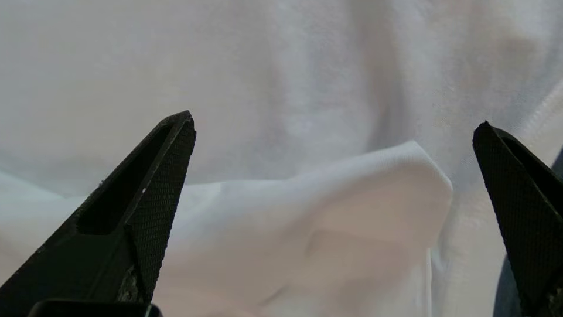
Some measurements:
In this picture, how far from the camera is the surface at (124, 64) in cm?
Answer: Around 14.6 centimetres.
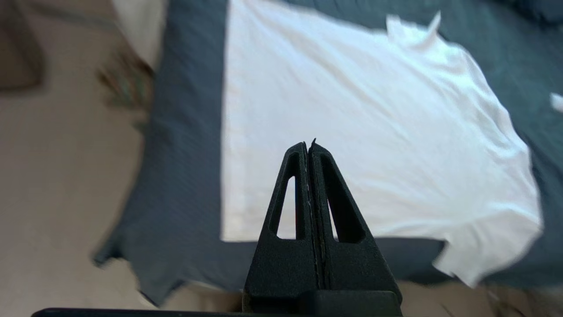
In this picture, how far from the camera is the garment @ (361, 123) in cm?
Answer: Around 53.1 centimetres.
